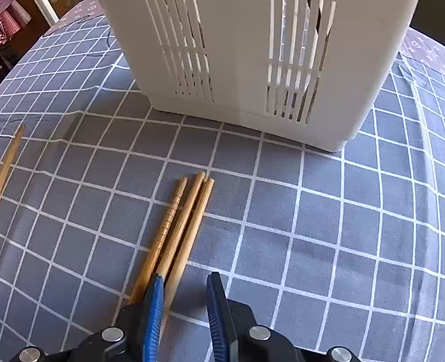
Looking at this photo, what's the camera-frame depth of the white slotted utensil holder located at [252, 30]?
10.0 centimeters
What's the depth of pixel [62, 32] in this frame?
26.9 centimeters
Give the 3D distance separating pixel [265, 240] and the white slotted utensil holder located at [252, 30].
10.0 centimeters
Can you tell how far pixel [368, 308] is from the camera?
11.6 centimeters
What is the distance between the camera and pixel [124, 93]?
19.3 centimeters
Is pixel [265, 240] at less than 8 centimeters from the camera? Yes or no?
no
